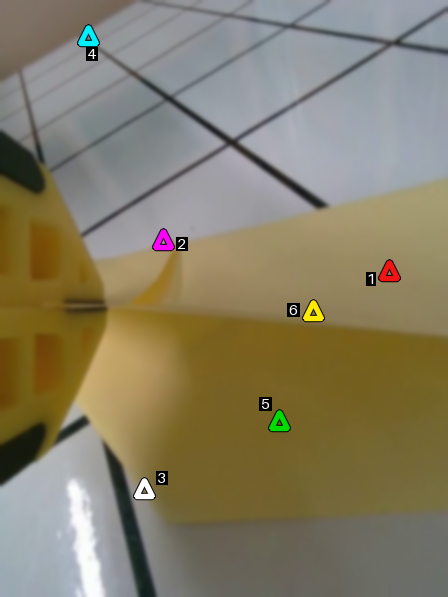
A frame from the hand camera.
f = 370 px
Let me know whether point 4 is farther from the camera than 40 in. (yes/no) No.
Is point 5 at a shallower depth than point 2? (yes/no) Yes.
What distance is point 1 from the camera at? 4 in.
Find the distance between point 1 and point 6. 1 in.
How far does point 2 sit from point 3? 4 in.
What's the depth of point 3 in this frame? 4 in.
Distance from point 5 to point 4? 24 in.
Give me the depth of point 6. 4 in.
